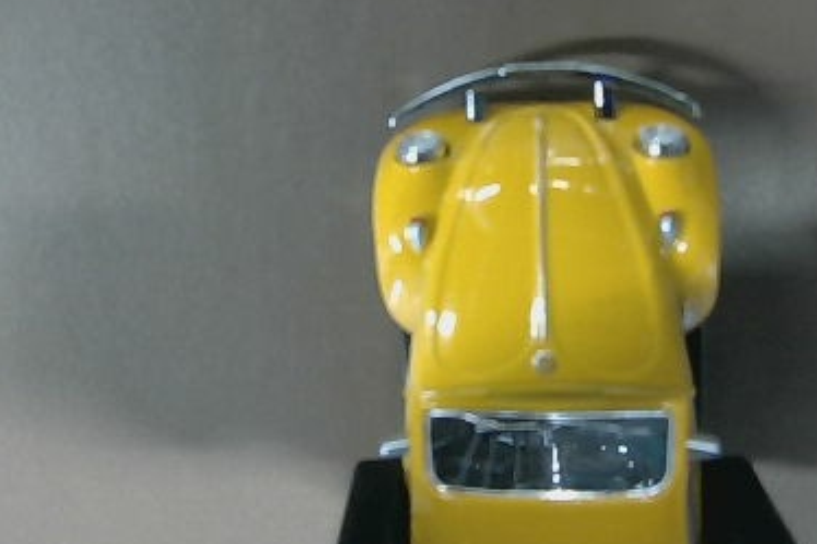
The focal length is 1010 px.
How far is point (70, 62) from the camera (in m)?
0.161
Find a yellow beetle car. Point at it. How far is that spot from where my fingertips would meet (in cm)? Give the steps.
Where the fingertips would meet: pixel (549, 524), depth ≈ 16.0 cm
Yellow beetle car: pixel (545, 206), depth ≈ 12.9 cm
Forward = object depth − fingertip depth = 12.9 − 16.0 = -3.1 cm
Right of the fingertips ≈ -0.3 cm
Down from the fingertips ≈ -5.2 cm
Total distance = √(forward² + right² + down²) = √((-3.1)² + (-0.3)² + (-5.2)²) = 6.1 cm
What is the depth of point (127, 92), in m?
0.162
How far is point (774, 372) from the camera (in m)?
0.163
